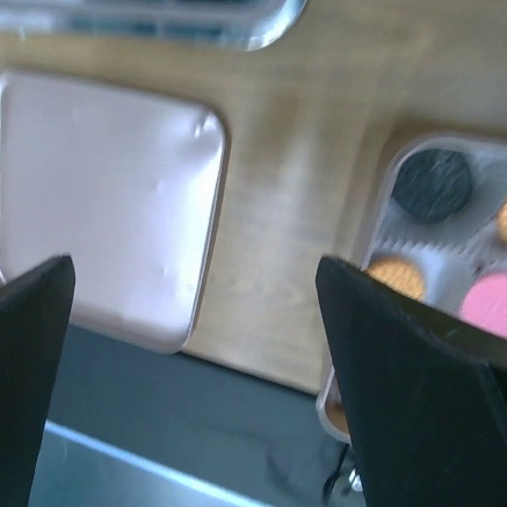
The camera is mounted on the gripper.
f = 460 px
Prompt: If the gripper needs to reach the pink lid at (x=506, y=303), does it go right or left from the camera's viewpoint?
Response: right

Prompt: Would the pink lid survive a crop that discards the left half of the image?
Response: yes

